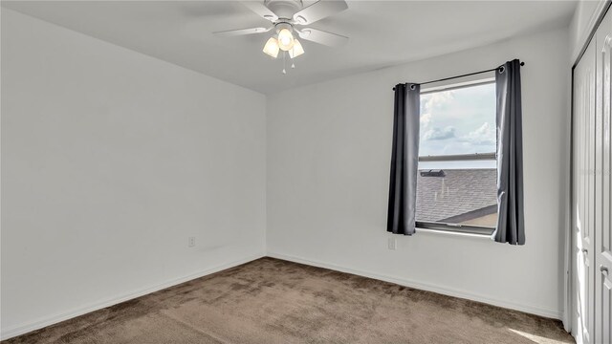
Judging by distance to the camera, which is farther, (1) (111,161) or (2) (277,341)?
(1) (111,161)

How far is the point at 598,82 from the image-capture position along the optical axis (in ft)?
5.73

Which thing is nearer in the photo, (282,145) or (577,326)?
(577,326)

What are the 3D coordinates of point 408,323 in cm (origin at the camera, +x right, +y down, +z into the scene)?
(84, 124, 256)

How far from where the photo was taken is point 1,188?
232cm

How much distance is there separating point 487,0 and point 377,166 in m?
1.90

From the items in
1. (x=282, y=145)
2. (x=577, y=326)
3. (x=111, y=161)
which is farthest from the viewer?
(x=282, y=145)

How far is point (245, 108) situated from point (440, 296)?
330 centimetres

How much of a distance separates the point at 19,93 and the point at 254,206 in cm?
279

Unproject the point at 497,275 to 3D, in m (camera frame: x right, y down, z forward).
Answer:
(1.77, 0.96, 2.88)

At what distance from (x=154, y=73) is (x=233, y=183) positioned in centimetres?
163

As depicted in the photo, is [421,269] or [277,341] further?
[421,269]

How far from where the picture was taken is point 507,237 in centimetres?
272

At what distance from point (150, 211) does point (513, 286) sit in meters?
3.57

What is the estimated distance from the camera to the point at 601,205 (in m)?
1.68

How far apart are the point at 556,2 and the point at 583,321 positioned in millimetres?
2175

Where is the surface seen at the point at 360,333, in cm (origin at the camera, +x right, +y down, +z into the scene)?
(43, 125, 242)

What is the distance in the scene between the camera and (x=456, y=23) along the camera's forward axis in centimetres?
252

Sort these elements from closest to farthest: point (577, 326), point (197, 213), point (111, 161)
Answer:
point (577, 326) → point (111, 161) → point (197, 213)

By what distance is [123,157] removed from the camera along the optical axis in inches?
120

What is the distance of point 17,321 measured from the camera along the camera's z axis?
7.79 feet

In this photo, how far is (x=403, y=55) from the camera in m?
3.20

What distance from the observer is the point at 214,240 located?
394 cm
